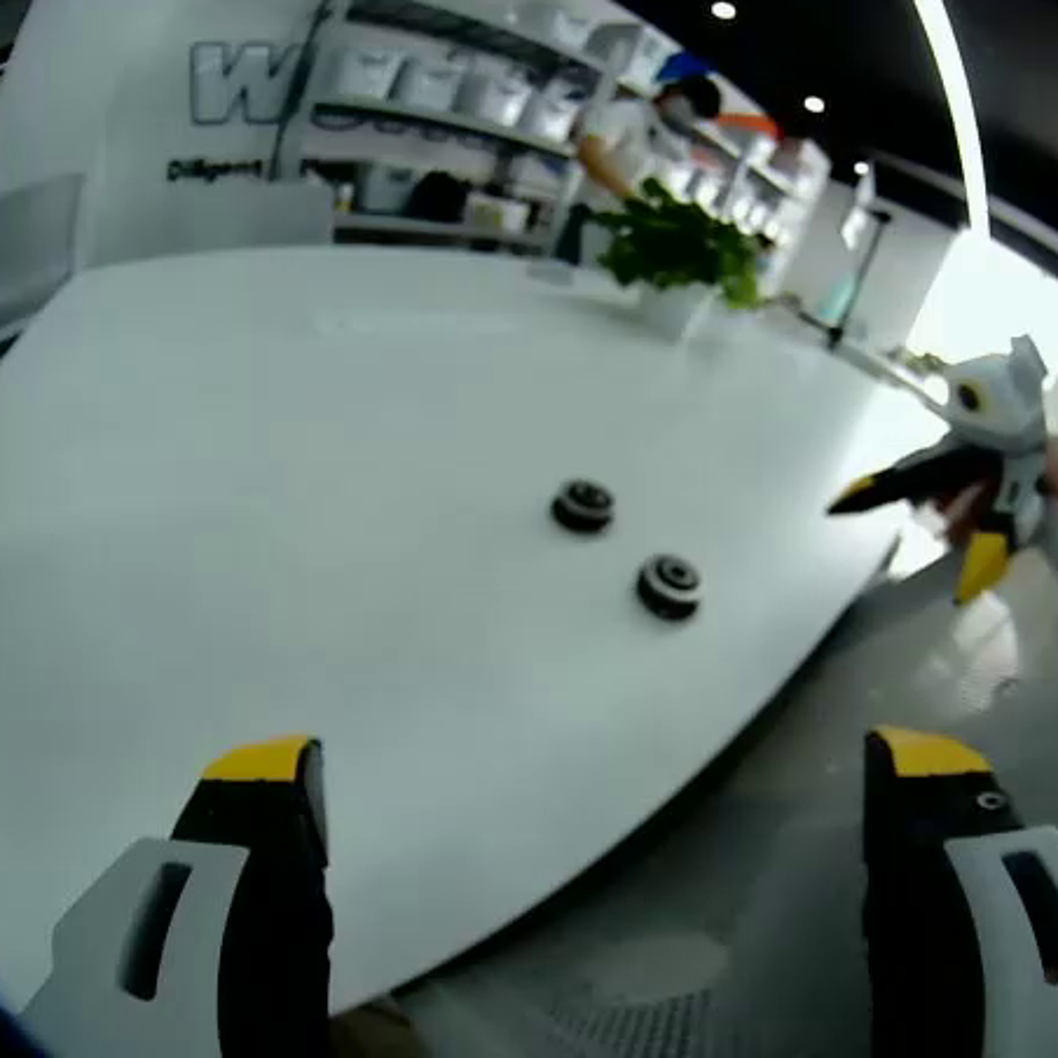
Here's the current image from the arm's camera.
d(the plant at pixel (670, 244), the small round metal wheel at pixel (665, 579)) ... 29.8 inches
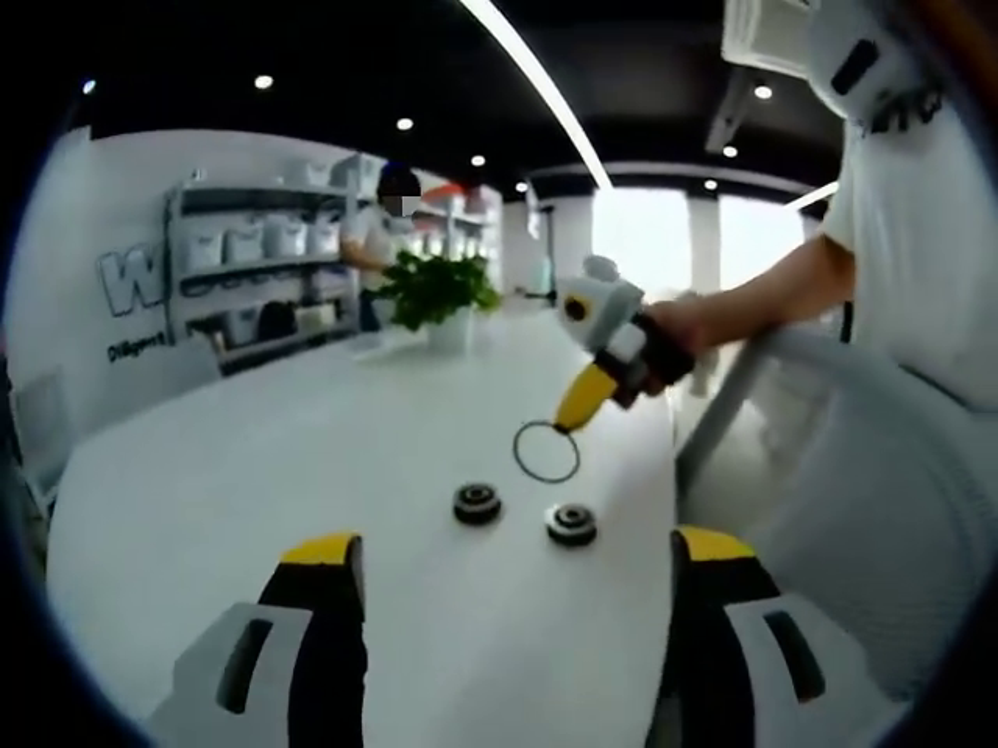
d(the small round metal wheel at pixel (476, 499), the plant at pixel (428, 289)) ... 27.7 inches
